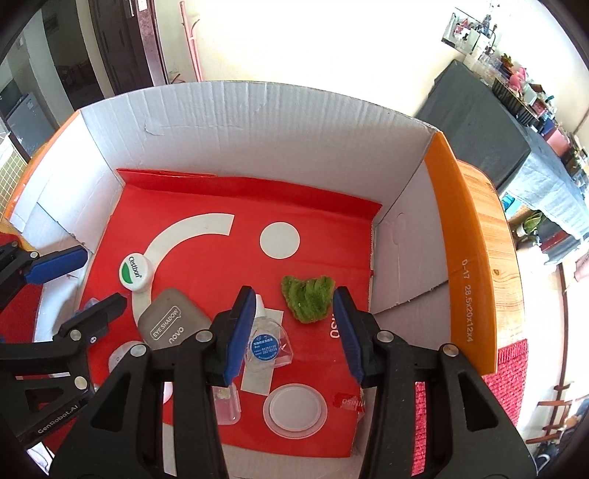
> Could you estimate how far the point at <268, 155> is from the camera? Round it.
roughly 18 cm
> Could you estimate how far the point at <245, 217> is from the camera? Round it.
roughly 21 cm
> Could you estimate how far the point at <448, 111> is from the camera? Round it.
roughly 69 cm
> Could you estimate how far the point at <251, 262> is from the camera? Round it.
roughly 19 cm
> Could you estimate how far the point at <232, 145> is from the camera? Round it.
roughly 17 cm
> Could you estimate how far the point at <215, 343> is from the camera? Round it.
roughly 7 cm
